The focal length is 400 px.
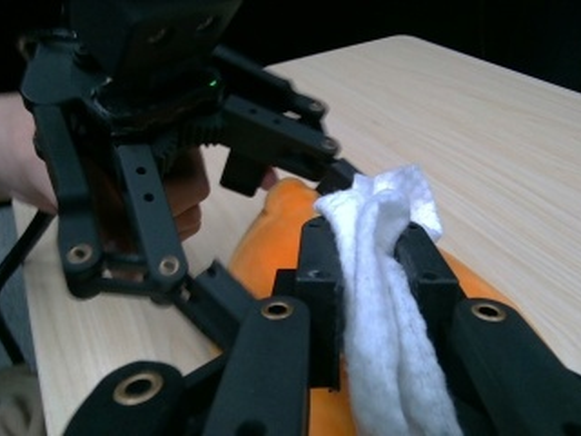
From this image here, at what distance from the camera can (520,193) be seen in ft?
1.048

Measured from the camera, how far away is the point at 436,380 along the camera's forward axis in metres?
0.064

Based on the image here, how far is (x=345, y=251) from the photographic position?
0.087 m

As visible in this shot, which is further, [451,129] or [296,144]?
[451,129]

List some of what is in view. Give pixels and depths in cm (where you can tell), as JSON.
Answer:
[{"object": "bunched white wipe", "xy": [384, 300], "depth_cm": 7.6}, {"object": "plush", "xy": [275, 226]}]

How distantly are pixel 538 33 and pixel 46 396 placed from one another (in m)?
1.755

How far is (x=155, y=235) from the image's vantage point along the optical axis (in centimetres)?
12.3

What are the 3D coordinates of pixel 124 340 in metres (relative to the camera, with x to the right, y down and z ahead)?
(-0.098, 0.073, 0.240)

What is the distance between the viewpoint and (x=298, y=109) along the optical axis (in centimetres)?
17.5

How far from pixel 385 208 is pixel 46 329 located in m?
0.243

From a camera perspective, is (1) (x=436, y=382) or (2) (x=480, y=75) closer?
(1) (x=436, y=382)

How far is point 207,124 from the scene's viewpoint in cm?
16.0

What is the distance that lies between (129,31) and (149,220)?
2.30 inches

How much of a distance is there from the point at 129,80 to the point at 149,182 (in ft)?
0.137

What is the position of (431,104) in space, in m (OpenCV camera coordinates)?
(0.168, -0.136, 0.460)

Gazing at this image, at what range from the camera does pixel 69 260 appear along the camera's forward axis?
112 mm

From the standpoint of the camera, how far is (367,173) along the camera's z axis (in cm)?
35.6

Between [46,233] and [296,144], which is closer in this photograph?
[296,144]
